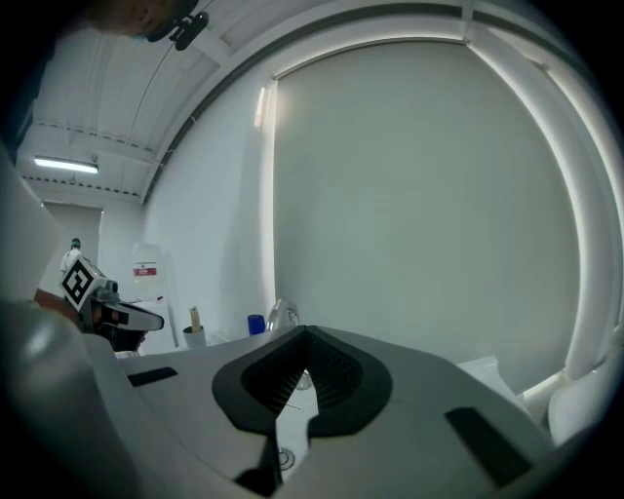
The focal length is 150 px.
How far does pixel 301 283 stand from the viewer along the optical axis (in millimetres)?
542

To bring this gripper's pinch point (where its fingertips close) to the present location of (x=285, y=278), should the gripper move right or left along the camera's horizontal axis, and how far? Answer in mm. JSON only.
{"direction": "left", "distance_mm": 96}

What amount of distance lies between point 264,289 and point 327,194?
0.446 meters

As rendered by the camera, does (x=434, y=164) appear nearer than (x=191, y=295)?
Yes

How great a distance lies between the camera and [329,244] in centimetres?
50.7

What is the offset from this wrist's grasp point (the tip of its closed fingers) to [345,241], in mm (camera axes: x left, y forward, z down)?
(-122, 377, -90)

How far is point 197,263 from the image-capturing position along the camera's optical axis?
64.3 centimetres

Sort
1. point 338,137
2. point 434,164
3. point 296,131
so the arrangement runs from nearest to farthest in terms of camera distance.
point 434,164 → point 338,137 → point 296,131

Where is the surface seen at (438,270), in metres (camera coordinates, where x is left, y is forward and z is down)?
(-0.377, 0.357, 0.054)

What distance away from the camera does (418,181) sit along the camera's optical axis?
0.388 metres

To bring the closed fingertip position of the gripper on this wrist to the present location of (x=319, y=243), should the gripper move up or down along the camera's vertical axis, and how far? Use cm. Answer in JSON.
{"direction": "up", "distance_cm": 8.6}

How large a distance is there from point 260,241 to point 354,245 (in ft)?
1.208

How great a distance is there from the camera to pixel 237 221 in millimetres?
496

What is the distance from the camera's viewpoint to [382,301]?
0.421 m

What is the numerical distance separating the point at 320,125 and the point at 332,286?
2.286 ft

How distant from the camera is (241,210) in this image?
509 mm

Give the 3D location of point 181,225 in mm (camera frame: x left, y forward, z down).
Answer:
(856, 784, -178)

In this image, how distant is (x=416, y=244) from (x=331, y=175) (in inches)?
15.00

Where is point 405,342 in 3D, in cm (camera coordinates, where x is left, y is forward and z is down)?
(-29.7, 37.8, 28.6)

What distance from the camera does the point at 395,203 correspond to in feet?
1.379

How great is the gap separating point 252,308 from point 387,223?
555 millimetres

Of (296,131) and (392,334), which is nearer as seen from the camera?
(392,334)

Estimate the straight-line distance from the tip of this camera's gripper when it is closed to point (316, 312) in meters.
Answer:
0.436

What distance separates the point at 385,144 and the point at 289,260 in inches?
22.52

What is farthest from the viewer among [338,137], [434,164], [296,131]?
[296,131]

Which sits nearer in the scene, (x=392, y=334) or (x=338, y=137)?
(x=392, y=334)

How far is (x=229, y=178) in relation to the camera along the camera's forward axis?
1.791ft
